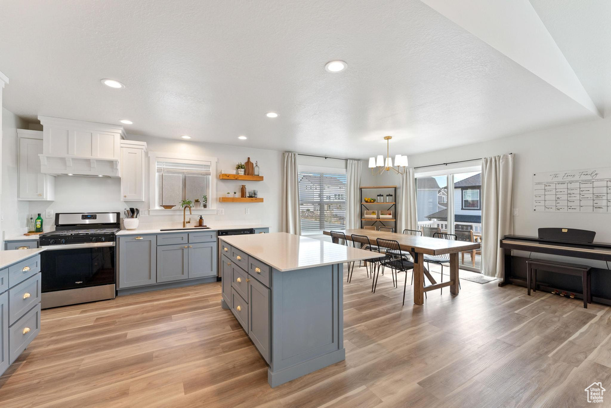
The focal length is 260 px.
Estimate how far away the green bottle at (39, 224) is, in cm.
359.2
